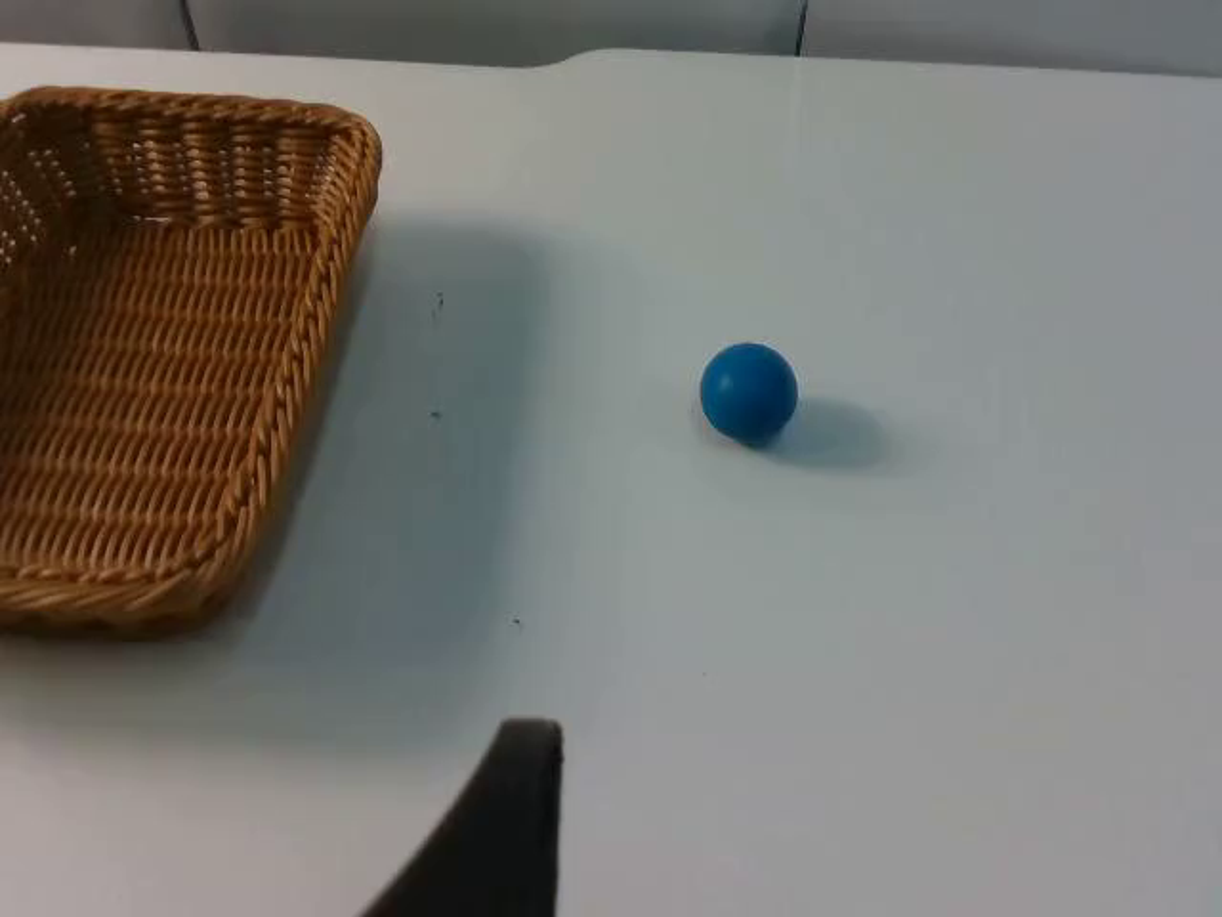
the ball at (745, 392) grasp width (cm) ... 4.3
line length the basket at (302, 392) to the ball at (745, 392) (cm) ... 17.7
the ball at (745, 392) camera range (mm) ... 482
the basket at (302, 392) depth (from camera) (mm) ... 444
